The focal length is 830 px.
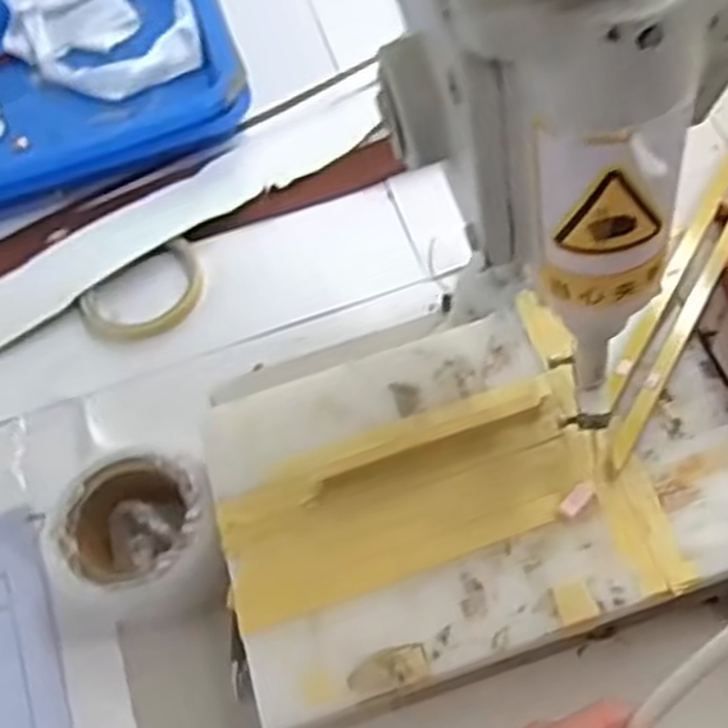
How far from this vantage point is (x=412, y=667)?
408 mm

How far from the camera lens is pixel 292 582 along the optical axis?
44.6 centimetres

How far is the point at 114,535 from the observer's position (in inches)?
20.76

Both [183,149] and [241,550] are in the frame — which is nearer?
[241,550]

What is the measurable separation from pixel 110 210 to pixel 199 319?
0.426 feet

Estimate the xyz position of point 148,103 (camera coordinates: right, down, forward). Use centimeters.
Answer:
(-16.0, -19.4, 72.6)

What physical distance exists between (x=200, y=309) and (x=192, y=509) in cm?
18.2

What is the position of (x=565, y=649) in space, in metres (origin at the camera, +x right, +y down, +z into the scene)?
(0.117, 0.166, 0.454)

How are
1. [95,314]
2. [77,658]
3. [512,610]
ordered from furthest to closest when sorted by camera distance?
[95,314] → [77,658] → [512,610]

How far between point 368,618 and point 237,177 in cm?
38.2

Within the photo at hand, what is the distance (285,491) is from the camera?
1.547 ft

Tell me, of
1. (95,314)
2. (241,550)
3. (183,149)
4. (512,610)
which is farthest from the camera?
(183,149)

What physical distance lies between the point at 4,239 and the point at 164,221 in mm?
128

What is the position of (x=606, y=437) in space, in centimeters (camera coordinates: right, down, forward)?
(13.4, 4.1, 44.4)

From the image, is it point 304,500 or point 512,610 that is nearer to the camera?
point 512,610

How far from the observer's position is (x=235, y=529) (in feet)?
1.539

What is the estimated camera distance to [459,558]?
437 mm

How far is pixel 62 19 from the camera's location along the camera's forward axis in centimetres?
77.1

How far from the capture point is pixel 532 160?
28.6 centimetres

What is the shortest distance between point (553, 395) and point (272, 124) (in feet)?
1.166

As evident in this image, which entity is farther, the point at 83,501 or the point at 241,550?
the point at 83,501

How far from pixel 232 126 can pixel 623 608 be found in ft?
1.607

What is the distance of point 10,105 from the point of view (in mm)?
750
